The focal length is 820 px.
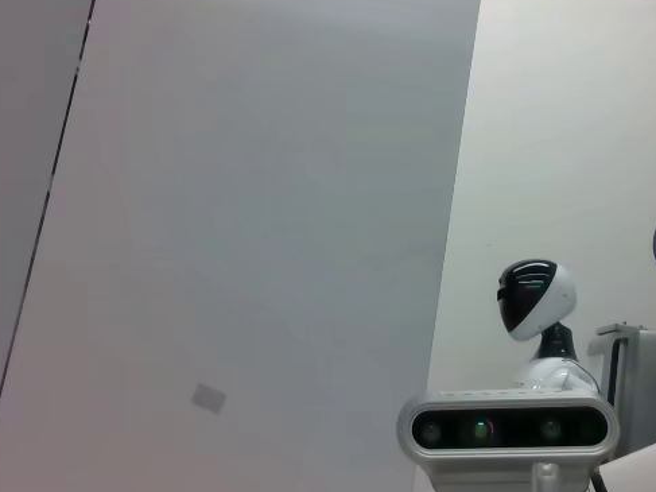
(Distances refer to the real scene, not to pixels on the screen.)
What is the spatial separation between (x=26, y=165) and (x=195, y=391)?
0.263 metres

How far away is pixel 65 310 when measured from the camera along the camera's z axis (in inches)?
31.20

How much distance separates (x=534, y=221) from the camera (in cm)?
276.6

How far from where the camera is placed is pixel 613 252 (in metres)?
2.740

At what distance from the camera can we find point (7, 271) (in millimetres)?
762

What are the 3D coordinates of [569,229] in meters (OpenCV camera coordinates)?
(0.810, -0.055, 2.757)

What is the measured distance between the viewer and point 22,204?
0.769 m

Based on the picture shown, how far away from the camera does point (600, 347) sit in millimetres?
2012

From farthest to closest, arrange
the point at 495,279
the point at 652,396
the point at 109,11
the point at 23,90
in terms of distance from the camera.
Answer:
the point at 495,279 > the point at 652,396 > the point at 109,11 > the point at 23,90

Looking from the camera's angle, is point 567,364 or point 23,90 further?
point 567,364

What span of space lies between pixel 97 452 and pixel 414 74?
1.541 ft

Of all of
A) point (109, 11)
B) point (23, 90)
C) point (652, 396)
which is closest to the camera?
point (23, 90)

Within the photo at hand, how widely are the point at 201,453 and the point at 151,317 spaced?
135mm

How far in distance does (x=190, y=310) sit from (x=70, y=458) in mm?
172

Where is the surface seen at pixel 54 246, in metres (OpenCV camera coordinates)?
(-0.265, 0.000, 0.803)

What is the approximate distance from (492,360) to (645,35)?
4.163 ft

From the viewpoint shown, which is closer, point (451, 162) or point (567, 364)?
point (451, 162)

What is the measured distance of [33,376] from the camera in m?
0.784

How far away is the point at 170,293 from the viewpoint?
790 millimetres

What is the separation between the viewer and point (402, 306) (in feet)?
2.541

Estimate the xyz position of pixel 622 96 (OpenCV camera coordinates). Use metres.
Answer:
(1.020, -0.518, 2.830)

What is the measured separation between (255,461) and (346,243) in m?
0.219
